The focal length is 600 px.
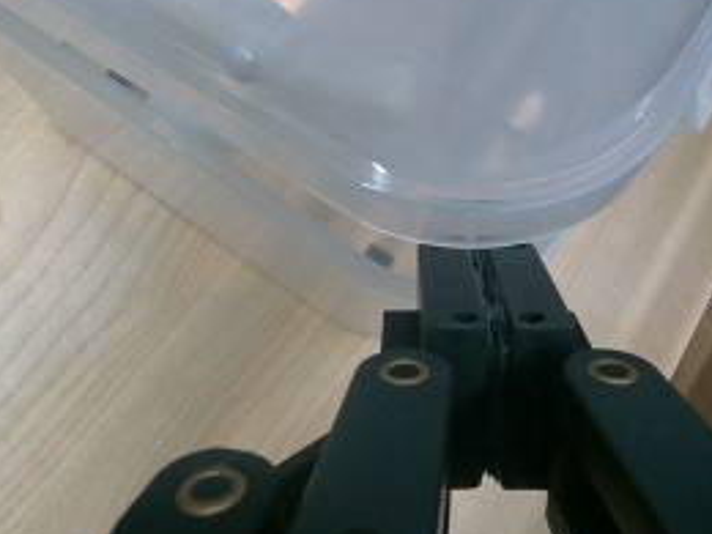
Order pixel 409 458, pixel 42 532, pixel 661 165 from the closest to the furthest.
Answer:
1. pixel 409 458
2. pixel 42 532
3. pixel 661 165

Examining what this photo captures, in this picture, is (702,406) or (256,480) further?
(702,406)

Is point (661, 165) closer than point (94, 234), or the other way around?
point (94, 234)

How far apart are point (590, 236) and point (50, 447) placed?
8.59 inches

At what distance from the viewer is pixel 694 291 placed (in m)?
0.244

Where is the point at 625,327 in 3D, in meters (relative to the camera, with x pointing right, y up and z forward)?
(0.113, -0.025, 0.237)

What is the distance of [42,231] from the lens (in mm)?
227

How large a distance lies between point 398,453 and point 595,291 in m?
0.202

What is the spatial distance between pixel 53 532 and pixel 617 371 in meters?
0.200

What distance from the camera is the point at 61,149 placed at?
23.5 centimetres

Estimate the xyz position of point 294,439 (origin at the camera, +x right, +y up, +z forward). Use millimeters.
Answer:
(-21, -62, 217)

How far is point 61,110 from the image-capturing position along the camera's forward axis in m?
0.212

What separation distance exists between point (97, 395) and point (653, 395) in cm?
19.5

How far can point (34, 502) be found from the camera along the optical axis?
0.675ft

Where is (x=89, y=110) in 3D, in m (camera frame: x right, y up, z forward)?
(-0.081, 0.048, 0.195)

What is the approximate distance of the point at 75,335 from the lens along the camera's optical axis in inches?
8.63

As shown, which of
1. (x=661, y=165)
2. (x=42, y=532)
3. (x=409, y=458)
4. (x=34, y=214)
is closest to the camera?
(x=409, y=458)

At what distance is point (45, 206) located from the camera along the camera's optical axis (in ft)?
0.752

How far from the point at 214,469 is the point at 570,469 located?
0.045m

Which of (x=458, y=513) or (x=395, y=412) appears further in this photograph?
(x=458, y=513)

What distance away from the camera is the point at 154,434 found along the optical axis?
0.700 feet

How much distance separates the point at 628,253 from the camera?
24.5cm

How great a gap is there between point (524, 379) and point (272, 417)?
0.150 meters
